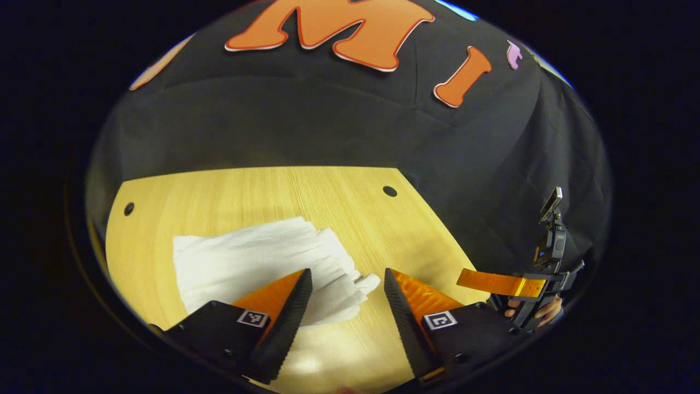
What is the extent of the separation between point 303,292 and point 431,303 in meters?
0.093

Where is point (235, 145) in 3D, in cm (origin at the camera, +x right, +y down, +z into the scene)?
(-28.3, -14.9, 34.3)

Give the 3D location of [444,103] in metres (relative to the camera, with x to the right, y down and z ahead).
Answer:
(0.280, -0.320, 0.383)

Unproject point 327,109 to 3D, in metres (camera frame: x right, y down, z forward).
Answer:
(-0.049, -0.223, 0.334)

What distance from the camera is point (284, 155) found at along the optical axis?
43.3 centimetres

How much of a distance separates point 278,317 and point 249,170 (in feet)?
1.515

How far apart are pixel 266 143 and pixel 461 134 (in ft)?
2.140

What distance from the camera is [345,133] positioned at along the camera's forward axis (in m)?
0.418

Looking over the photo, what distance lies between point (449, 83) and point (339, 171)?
0.459 m

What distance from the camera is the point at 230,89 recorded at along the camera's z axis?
0.679ft

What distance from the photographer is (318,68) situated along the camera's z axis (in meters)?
0.231

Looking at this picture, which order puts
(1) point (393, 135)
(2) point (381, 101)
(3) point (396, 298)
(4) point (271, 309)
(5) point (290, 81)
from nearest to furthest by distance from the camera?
(4) point (271, 309), (3) point (396, 298), (5) point (290, 81), (2) point (381, 101), (1) point (393, 135)

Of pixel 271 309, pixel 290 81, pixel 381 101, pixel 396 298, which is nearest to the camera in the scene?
pixel 271 309

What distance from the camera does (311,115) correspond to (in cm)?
33.7

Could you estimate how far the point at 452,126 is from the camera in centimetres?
48.7

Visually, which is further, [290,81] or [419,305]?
[290,81]

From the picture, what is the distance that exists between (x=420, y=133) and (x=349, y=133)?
0.241 metres

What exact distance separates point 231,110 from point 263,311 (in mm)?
392

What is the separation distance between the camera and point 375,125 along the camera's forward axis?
0.418 meters

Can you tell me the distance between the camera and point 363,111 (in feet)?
1.190

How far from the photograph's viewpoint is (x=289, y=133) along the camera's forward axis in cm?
36.7

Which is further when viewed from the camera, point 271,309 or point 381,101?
point 381,101

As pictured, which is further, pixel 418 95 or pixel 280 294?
pixel 418 95
